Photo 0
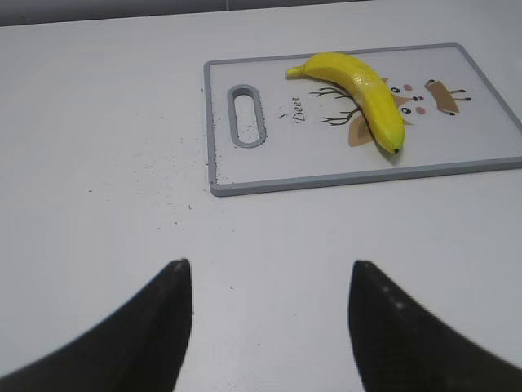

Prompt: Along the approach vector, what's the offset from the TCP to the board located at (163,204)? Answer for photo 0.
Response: 27.1 centimeters

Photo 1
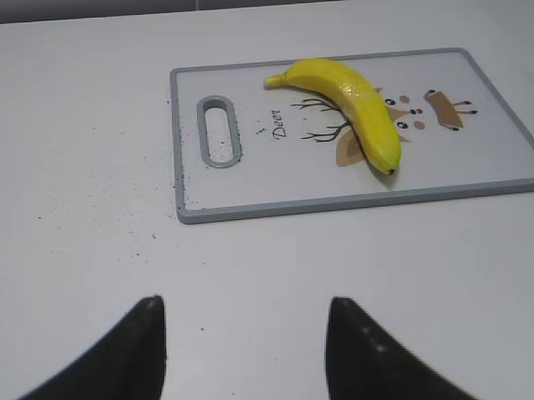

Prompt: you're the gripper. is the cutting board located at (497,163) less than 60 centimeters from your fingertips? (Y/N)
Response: Y

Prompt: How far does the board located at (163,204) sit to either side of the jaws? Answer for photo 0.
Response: 10.4 centimeters left

